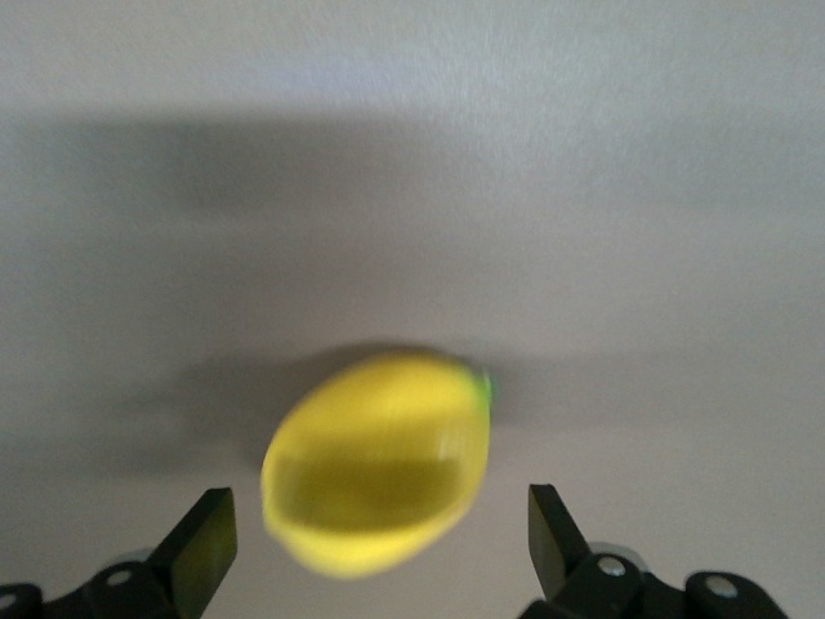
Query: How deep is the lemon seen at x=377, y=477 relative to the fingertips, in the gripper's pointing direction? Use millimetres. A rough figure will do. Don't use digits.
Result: ten millimetres
